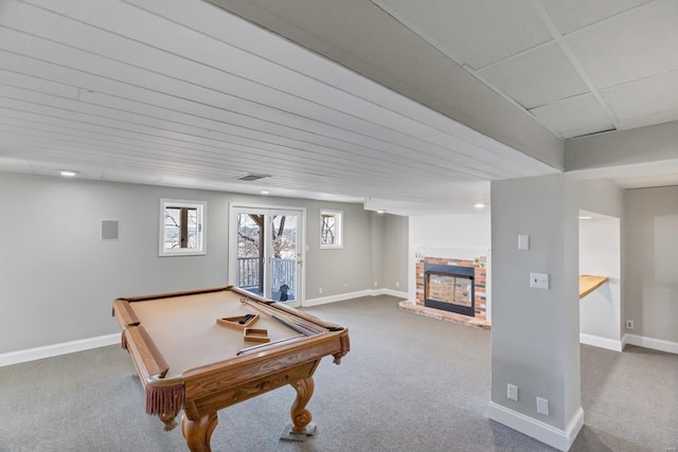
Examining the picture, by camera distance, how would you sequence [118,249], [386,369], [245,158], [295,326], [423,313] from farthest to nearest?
[423,313], [118,249], [386,369], [295,326], [245,158]

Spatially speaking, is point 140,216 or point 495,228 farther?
point 140,216

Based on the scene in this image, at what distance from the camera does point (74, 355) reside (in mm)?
3982

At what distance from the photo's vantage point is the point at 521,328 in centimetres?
252

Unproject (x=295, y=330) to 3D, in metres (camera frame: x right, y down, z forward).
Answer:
(-0.34, 0.82, 2.51)

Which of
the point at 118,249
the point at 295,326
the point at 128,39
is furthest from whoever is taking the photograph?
the point at 118,249

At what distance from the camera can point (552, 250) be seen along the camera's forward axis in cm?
238

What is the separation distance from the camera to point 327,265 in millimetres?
6828

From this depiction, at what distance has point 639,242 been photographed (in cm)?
441

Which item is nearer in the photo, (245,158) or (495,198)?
(245,158)

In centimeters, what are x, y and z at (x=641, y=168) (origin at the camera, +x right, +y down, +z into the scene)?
(194, -37, 207)

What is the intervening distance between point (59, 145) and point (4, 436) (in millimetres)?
2341

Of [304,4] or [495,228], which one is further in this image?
[495,228]

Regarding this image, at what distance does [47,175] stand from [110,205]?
72 cm

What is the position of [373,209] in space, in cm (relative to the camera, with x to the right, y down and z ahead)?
(63, -31, 590)

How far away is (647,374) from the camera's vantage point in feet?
11.7

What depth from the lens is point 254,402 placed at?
297cm

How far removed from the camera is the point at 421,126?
1.32m

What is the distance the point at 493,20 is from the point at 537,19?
140 mm

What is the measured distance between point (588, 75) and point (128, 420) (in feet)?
12.4

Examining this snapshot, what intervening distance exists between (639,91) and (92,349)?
575 centimetres

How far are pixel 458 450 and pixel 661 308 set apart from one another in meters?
3.90

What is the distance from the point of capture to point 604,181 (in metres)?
3.49
